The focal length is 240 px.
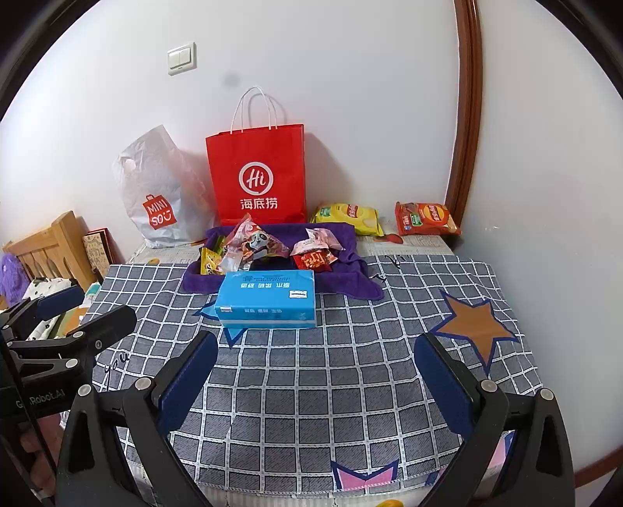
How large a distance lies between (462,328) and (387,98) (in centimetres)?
58.0

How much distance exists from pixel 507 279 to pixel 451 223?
232mm

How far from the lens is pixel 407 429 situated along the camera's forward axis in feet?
0.761

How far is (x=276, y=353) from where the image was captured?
0.333 meters

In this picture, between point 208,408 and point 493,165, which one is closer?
point 208,408

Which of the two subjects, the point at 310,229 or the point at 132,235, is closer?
the point at 310,229

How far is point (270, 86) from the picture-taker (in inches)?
18.95

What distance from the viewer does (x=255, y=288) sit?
1.204ft

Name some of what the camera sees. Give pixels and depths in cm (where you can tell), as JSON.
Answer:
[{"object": "pink star", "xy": [381, 477]}, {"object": "counter", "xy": [312, 390], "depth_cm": 28.0}]

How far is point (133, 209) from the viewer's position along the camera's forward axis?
0.510 meters

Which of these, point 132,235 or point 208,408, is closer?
point 208,408

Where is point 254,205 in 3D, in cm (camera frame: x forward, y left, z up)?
(57.2, 15.1, 14.7)

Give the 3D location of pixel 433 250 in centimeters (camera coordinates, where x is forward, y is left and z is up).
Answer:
(56.4, -30.2, 3.7)

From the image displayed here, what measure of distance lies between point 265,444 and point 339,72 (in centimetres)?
75.2

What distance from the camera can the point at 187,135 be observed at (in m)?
0.534

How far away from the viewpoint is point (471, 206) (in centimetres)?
60.4

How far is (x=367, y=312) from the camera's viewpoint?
400 mm

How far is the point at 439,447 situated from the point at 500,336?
0.230m
